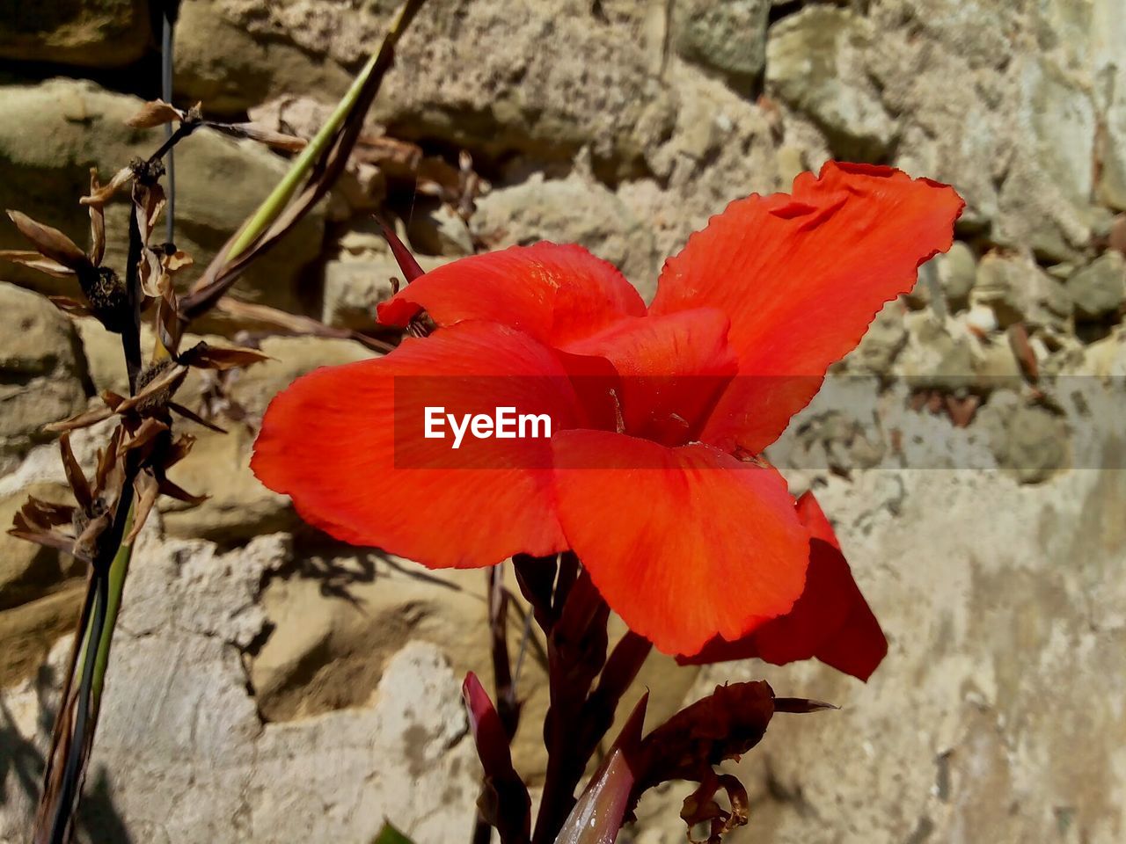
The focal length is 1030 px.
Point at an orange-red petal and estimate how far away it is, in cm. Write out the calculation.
Pixel: (413, 471)
Opposite edges: (253, 456), (575, 420)
Apparent span = sqrt((575 - 253)^2 + (456 - 420)^2) = 324 px
Physical span: about 5.0 cm
Distance from the camera = focal length * physical span / apparent span = 1030 * 5.0 / 324 = 15.9 cm
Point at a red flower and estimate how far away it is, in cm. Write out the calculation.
Pixel: (630, 415)
Opposite edges: (274, 489), (950, 241)
Apparent span = sqrt((950 - 274)^2 + (489 - 241)^2) = 720 px
Physical span: about 12.2 cm
Distance from the camera = focal length * physical span / apparent span = 1030 * 12.2 / 720 = 17.5 cm
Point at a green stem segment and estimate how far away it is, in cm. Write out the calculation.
Pixel: (298, 168)
Opposite edges: (231, 260), (375, 57)
Apparent span = sqrt((375 - 231)^2 + (260 - 57)^2) = 249 px
Physical span: about 5.1 cm
Distance from the camera = focal length * physical span / apparent span = 1030 * 5.1 / 249 = 21.1 cm
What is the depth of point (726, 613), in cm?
15.4
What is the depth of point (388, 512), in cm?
15.5
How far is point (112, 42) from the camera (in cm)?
28.5
